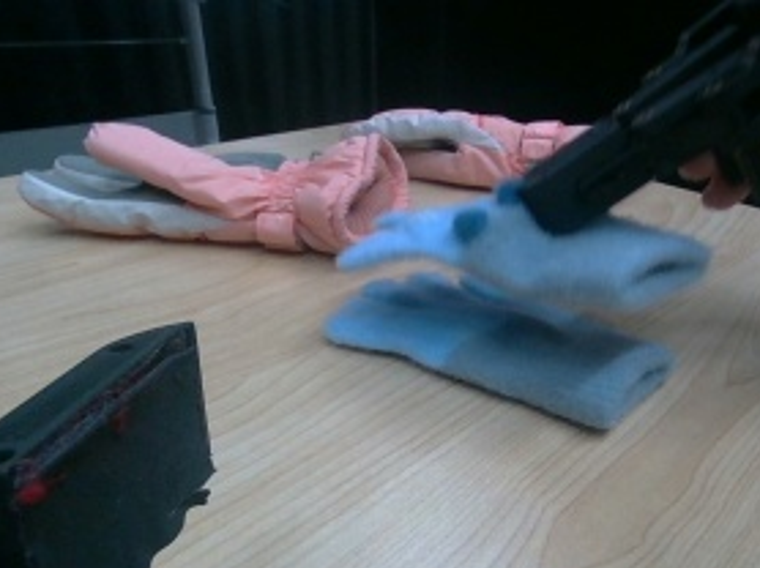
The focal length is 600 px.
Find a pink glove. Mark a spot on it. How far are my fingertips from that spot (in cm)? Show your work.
Where the fingertips would meet: pixel (488, 367), depth: about 11.4 cm
Pink glove: pixel (463, 148), depth: about 41.8 cm
Ahead = object depth - fingertip depth = 41.8 - 11.4 = 30.4 cm
Right of the fingertips: about 0.9 cm
Down from the fingertips: about -13.4 cm
Distance = sqrt(ahead^2 + right^2 + down^2) = sqrt(30.4^2 + 0.9^2 + (-13.4)^2) = 33.2 cm
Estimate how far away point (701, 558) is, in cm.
16.1
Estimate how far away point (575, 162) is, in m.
0.196
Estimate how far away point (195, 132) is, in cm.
173.6
